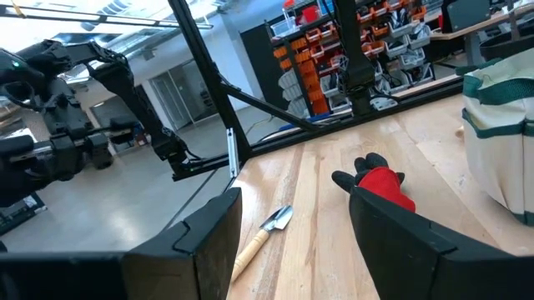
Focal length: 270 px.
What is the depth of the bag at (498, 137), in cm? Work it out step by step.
Physical size ≈ 14.5 cm
Opposite edges: (498, 61), (498, 201)
Size in the image = 201 - 61 = 140 px
Distance from the camera = focal length × physical size / size in the image = 270 × 14.5 / 140 = 28.0 cm
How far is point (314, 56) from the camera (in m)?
2.452
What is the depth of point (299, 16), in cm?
235.3
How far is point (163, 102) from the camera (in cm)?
492.4
